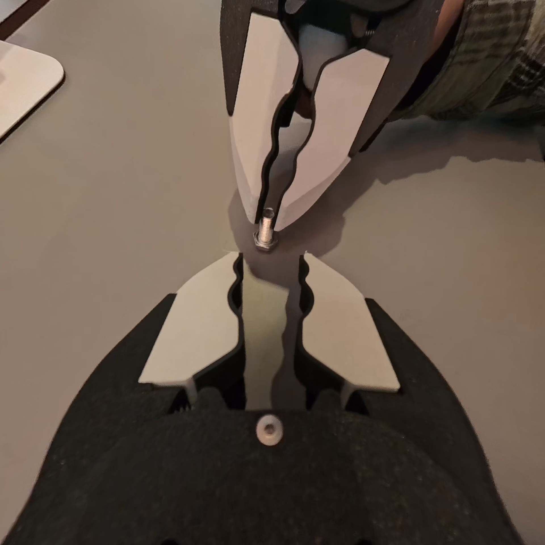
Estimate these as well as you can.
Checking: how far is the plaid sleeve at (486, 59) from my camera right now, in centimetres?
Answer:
16.6 cm
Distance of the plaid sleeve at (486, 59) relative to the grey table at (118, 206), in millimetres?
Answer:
295 mm
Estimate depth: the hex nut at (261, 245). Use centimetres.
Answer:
16.7 cm
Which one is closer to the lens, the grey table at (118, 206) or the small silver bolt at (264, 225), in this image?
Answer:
the small silver bolt
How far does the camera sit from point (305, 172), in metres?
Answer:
0.120 m
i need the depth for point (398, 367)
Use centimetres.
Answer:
6.7 cm
